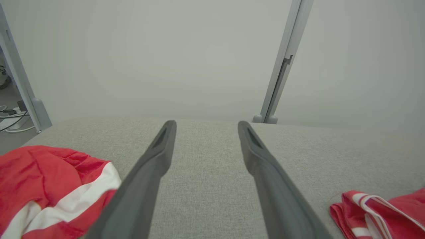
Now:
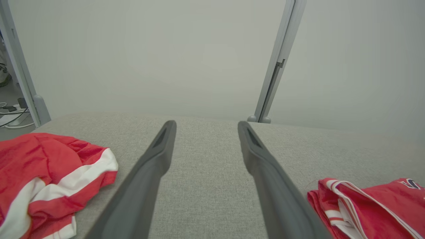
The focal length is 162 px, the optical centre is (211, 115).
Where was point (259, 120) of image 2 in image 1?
[265, 119]
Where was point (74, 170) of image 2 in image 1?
[72, 190]
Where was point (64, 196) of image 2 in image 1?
[63, 221]
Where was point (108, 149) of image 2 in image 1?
[109, 163]
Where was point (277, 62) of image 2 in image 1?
[284, 58]
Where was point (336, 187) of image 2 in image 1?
[365, 203]
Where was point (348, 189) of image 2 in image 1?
[378, 204]
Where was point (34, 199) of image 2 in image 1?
[29, 228]
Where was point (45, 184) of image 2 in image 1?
[41, 208]
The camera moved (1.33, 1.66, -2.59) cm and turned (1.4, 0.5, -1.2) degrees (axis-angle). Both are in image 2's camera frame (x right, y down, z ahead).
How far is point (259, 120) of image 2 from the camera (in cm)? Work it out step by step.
Match in image 1: (265, 119)
Lens distortion: small
With the camera's turn undone = (265, 119) rotated by (-1.4, -0.5, 1.2) degrees = (263, 124)
Shift in x = 263 − 259 = 4 px, too small to triangulate
Depth by eye ≈ 77.3 cm
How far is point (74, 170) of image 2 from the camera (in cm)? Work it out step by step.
Match in image 1: (72, 190)
Lens distortion: too large to triangulate
Depth by eye ≈ 20.2 cm
